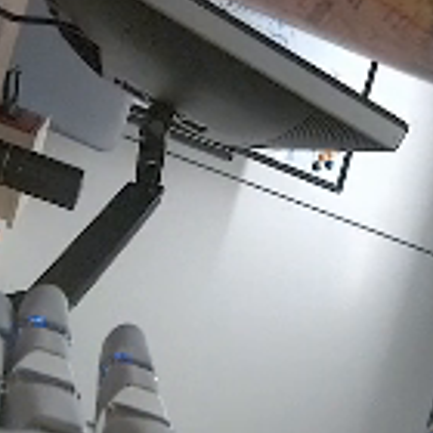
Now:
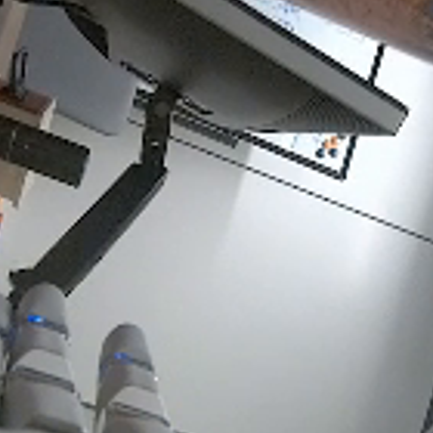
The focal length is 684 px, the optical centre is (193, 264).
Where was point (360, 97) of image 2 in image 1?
[358, 113]
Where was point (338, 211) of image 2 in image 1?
[336, 223]
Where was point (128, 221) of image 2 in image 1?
[126, 237]
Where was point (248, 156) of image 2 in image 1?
[244, 169]
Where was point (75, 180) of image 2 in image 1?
[69, 202]
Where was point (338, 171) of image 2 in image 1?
[334, 183]
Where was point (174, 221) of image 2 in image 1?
[171, 235]
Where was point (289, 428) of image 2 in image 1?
out of view
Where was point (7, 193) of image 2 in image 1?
[1, 213]
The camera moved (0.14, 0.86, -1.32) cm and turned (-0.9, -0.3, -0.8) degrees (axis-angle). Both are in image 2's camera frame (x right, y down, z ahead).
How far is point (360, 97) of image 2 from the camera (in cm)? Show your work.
Same point in image 1: (358, 113)
Lens distortion: small, but non-square pixels can throw off triangulation
Depth by eye: about 59.5 cm
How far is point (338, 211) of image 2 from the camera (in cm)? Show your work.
Same point in image 1: (336, 223)
Lens distortion: small, but non-square pixels can throw off triangulation
Depth by eye: about 236.3 cm
